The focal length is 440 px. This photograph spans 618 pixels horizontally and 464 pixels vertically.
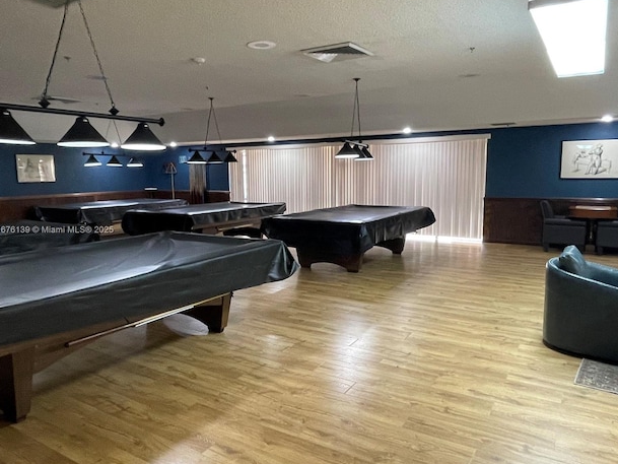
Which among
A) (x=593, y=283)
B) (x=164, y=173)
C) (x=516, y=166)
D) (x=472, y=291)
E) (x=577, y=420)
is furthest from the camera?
(x=164, y=173)

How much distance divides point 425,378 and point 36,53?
167 inches

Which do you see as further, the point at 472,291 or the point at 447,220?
the point at 447,220

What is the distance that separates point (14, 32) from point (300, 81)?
290 cm

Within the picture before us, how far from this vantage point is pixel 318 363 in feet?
10.5

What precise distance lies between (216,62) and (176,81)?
1.16 meters

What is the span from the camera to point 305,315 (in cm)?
429

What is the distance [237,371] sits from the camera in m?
3.10

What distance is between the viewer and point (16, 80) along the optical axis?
5068mm

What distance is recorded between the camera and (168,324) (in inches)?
161

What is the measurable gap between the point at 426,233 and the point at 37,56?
7.44m

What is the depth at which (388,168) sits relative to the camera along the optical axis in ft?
31.2

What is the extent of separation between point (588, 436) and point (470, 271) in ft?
12.8

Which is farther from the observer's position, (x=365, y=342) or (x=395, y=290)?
(x=395, y=290)

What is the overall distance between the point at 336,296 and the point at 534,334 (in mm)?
1983

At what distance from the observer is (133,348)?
3525 mm

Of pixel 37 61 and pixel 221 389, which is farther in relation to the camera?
pixel 37 61

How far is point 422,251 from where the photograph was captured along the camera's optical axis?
25.2ft

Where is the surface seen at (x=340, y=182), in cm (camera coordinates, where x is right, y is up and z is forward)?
(72, 114, 1011)

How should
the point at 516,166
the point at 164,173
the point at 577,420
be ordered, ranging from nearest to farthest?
1. the point at 577,420
2. the point at 516,166
3. the point at 164,173

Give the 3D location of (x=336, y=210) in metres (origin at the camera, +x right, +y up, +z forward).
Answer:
(0.46, 0.36, 7.48)

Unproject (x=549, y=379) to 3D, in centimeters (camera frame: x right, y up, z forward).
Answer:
(159, -97, 293)

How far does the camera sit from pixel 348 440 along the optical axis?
7.49ft
